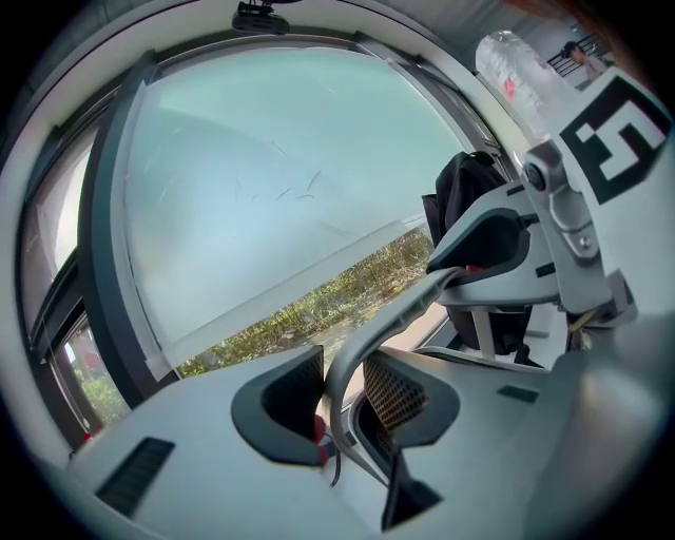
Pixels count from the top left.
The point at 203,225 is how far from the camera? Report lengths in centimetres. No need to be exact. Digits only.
28
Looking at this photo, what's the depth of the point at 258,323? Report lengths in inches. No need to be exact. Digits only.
12
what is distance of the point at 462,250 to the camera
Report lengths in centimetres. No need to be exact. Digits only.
12
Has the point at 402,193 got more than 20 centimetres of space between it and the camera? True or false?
true
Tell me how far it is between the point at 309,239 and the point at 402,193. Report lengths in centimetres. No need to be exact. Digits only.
34
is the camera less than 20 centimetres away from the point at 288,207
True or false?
false
